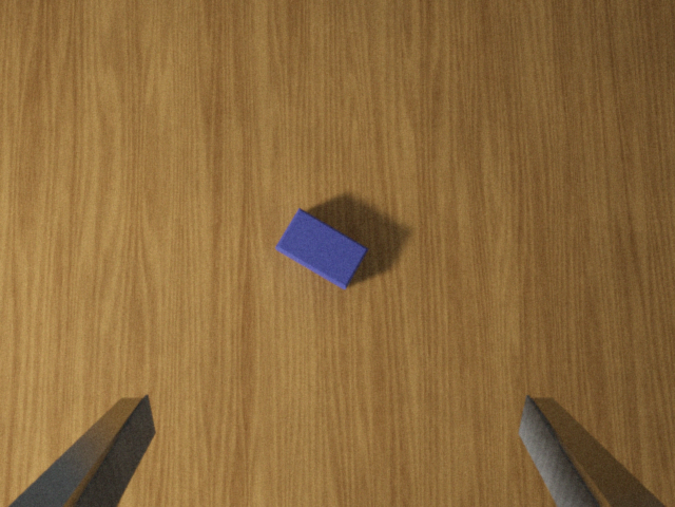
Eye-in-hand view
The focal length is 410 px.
Note to self: check how much farther pixel [569, 138] is from the camera than the block located at [322, 248].
Answer: The depth gap between the block located at [322, 248] and the farther pixel [569, 138] is 1.4 inches.
what depth is pixel [216, 232] at
Answer: From the viewpoint of this photo, pixel [216, 232] is 9.3 inches away.
How far back from the lens is pixel [526, 336]?
Answer: In this image, the depth of pixel [526, 336] is roughly 9.7 inches.
Is the camera more than 20 inches away from pixel [171, 264]? Write 1 for yes and 0 for no.
Answer: 0
Work out how far pixel [31, 462] is from the camera's viewpoint.
Answer: The range from the camera to pixel [31, 462] is 8.5 inches.
Pixel [33, 245]: less than 3.7 inches from camera? Write 1 for yes and 0 for no.
Answer: 0
distance camera pixel [27, 388]
Answer: The distance from the camera to pixel [27, 388] is 8.6 inches.
Not the pixel distance, the real one: how far is the block located at [322, 248] from pixel [27, 388]?
Answer: Between the block located at [322, 248] and pixel [27, 388], the distance is 6.8 inches.
